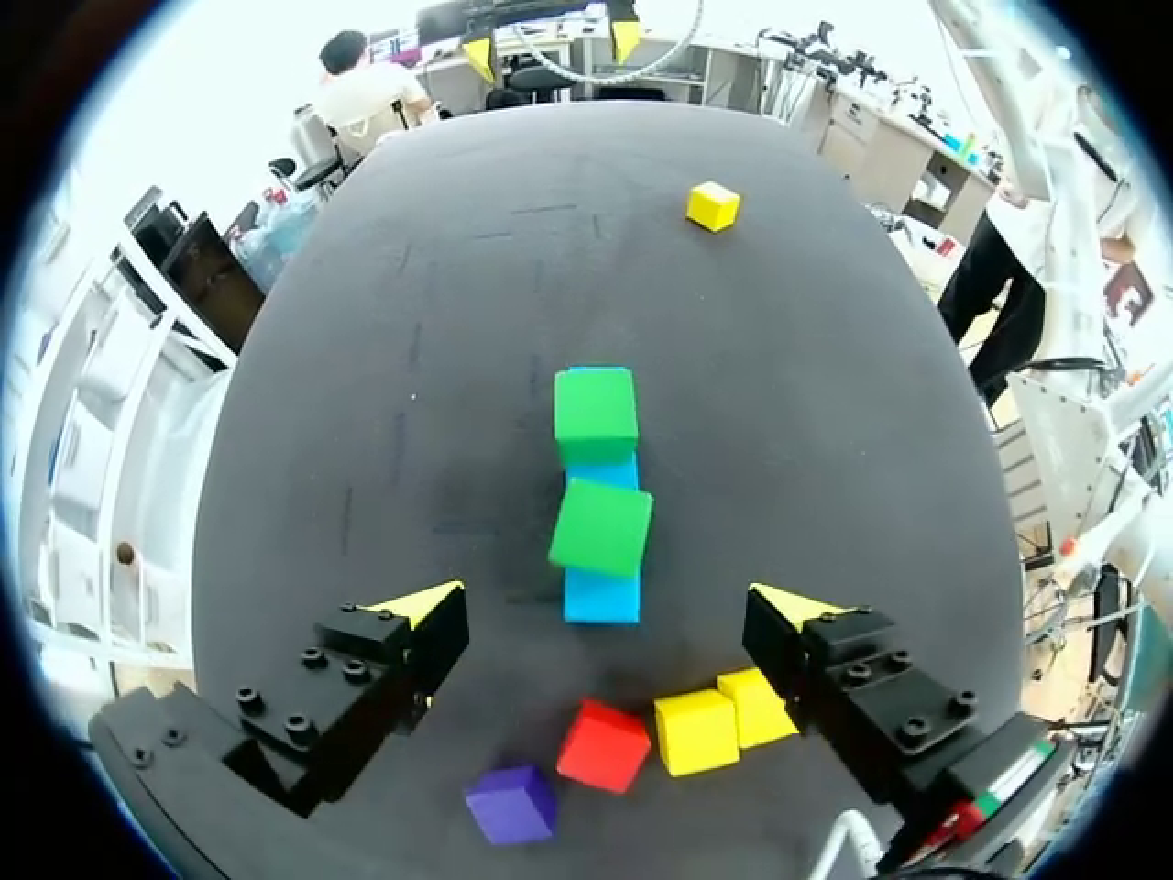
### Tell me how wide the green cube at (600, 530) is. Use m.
0.030 m

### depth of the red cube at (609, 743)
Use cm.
Roughly 12.3 cm.

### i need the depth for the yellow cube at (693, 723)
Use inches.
Depth: 5.0 in.

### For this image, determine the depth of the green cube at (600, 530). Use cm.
About 12.8 cm.

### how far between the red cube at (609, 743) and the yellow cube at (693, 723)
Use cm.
Approximately 3.5 cm.

